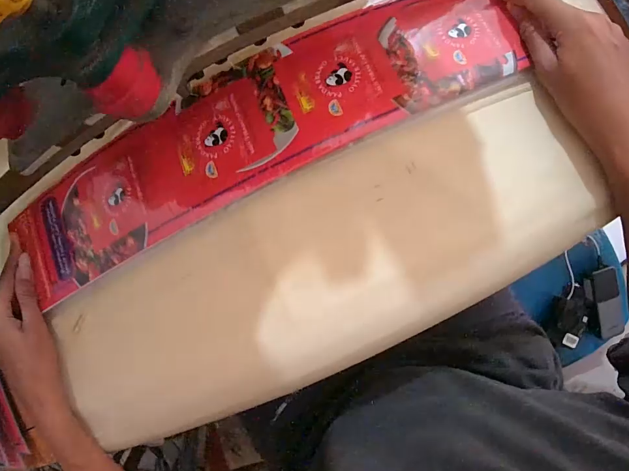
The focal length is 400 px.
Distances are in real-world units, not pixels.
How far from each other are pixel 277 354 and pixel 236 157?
156mm

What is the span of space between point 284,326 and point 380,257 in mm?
92

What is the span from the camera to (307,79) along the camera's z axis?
0.963 ft

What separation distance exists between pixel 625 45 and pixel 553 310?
489 mm

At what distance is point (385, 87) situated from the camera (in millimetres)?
284

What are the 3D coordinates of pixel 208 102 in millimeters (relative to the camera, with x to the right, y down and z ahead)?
(-90, -105, 307)

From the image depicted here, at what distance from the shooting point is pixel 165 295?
31.8 cm

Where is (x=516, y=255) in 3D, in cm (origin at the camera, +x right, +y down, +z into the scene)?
(15.8, 1.7, 28.8)

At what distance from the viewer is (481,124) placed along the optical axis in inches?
10.94

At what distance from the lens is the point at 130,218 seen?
1.036 feet

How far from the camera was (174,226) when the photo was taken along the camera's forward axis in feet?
1.020

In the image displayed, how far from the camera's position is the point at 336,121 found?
0.289 m

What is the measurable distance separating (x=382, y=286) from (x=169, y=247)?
17.4 cm

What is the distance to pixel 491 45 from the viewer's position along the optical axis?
271 millimetres

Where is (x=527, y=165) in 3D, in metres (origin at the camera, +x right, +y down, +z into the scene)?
(0.163, -0.054, 0.276)

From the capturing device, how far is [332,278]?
0.302m
